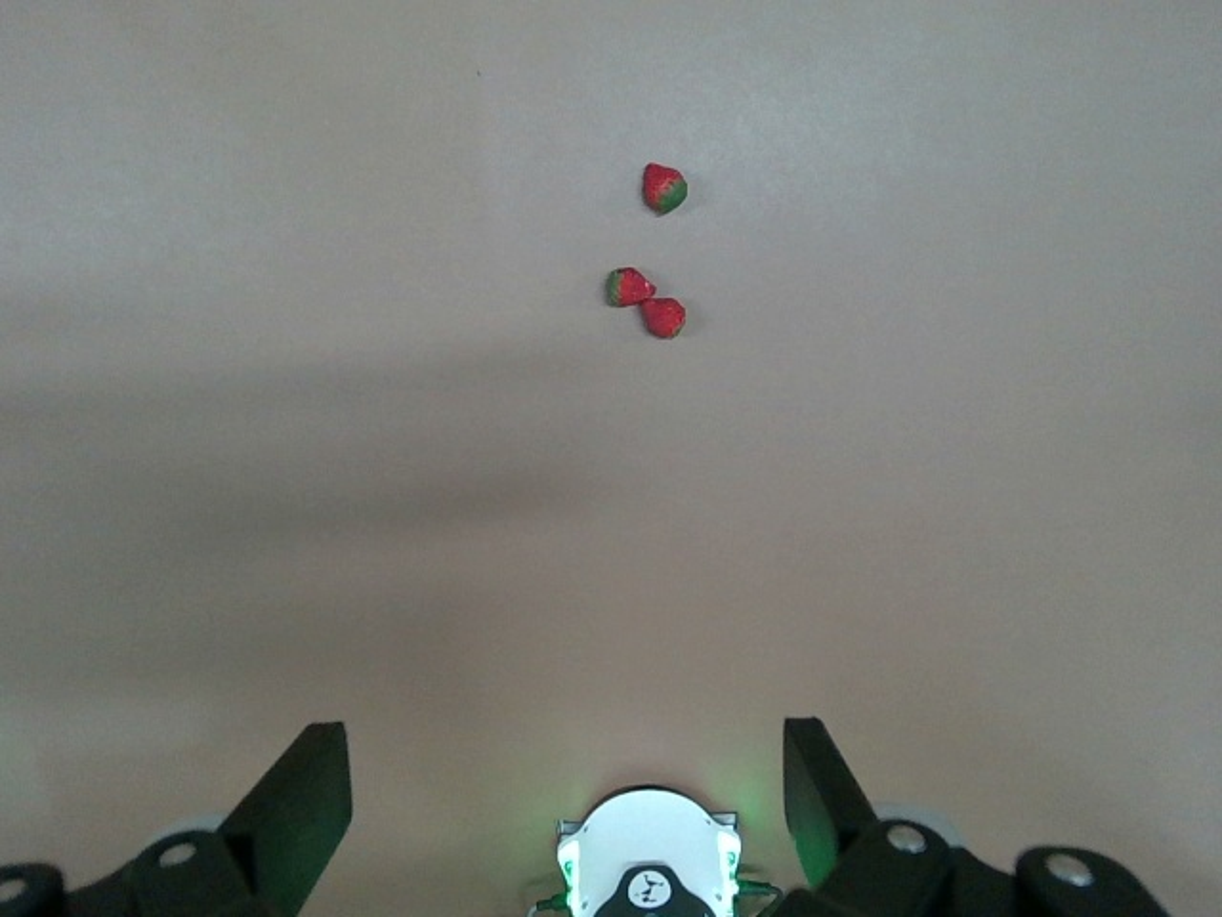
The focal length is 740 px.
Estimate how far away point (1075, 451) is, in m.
0.646
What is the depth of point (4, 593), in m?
0.695
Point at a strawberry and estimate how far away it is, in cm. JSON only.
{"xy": [631, 287], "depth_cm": 59.0}
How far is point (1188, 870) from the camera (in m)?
0.786
